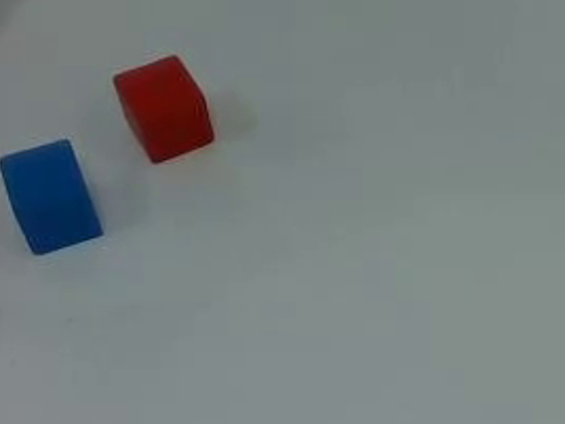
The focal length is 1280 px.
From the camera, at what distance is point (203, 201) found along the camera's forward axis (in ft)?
1.76

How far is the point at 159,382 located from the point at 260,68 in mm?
173

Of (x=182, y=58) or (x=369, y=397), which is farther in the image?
(x=182, y=58)

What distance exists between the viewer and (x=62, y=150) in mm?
523

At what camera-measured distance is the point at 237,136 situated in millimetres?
561

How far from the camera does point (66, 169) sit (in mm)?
516

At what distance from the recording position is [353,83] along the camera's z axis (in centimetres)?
57.6

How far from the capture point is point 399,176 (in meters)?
0.53

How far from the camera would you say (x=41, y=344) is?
49.5 centimetres

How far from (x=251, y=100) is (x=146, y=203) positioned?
72mm

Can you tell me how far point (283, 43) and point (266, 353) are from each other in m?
0.18

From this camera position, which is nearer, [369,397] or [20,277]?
[369,397]

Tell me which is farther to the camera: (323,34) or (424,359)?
(323,34)

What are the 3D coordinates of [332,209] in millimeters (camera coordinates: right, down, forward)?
(20, -1, 525)

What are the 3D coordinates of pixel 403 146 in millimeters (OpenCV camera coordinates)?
(51, -28, 546)

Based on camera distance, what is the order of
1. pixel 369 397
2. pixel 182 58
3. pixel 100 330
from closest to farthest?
1. pixel 369 397
2. pixel 100 330
3. pixel 182 58

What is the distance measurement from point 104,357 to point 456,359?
131 mm

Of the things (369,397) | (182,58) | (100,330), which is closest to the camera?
(369,397)

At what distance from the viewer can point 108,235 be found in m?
0.53

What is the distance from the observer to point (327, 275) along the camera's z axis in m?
0.50

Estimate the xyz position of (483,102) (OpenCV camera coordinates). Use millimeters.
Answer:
(88, -48, 559)

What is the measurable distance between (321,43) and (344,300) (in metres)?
0.15

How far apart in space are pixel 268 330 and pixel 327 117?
117mm
